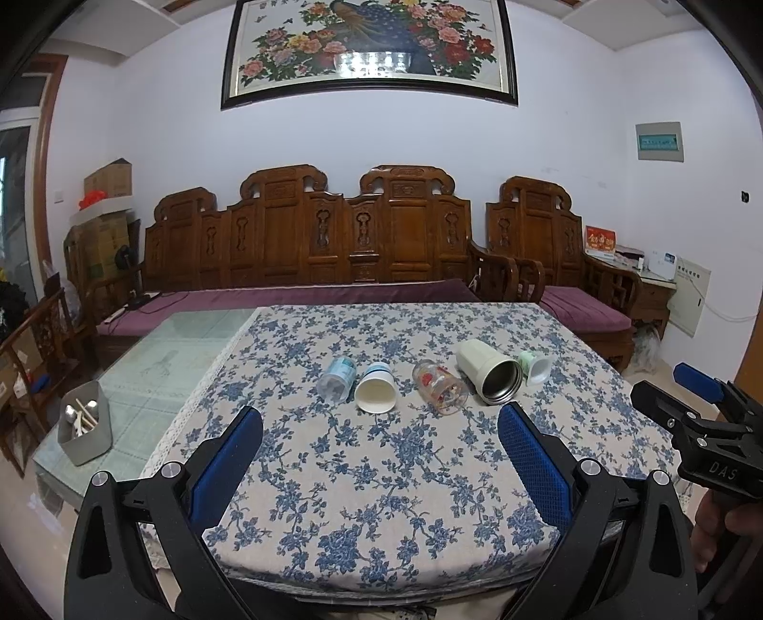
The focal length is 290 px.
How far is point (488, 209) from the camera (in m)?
1.525
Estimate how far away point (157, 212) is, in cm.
144.2
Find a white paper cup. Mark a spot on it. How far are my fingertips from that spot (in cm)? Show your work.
Where the fingertips would meet: at (380, 400), depth ≈ 13.1 cm
White paper cup: at (376, 394), depth ≈ 48.1 cm
Ahead = object depth - fingertip depth = 48.1 - 13.1 = 35.0 cm
Right of the fingertips ≈ -0.9 cm
Down from the fingertips ≈ 8.2 cm
Distance = √(ahead² + right² + down²) = √(35.0² + (-0.9)² + 8.2²) = 36.0 cm
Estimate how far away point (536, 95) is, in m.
1.247
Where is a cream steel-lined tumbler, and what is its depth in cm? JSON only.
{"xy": [488, 372], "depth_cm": 46.8}
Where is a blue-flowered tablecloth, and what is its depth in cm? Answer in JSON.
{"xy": [382, 477], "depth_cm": 36.4}
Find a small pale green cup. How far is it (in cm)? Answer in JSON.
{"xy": [538, 367], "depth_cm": 54.3}
